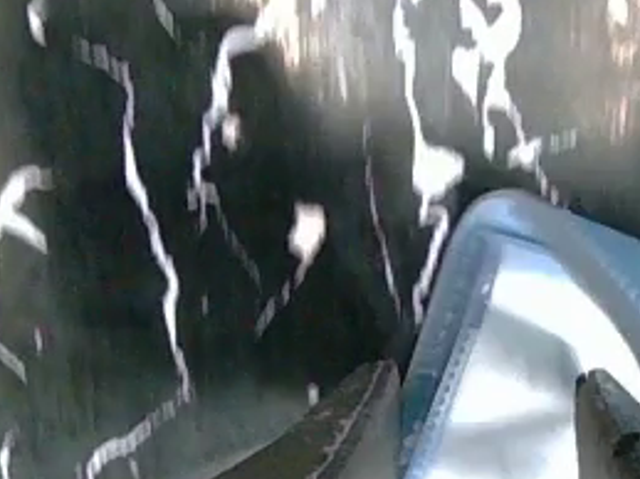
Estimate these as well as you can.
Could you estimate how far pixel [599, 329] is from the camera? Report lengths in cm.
Around 15.6 cm
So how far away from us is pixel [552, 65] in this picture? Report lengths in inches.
Around 5.6 in
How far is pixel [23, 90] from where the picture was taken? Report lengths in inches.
Around 5.0 in
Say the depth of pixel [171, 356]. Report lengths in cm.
Around 14.3 cm
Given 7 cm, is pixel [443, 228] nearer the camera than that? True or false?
False
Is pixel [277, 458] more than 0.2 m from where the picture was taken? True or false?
False
